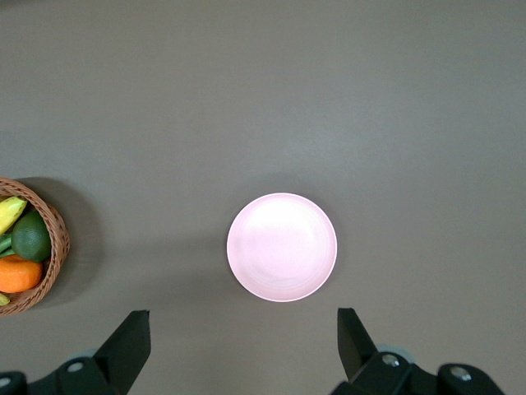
> Edge to edge, how wide is the pink plate? A rough figure will do. Spell it out.
Eight inches.
> What is the direct line distance between the pink plate @ [282, 236] and the banana @ [11, 207]? A rough figure will do. Spell it out.
Eighteen inches.
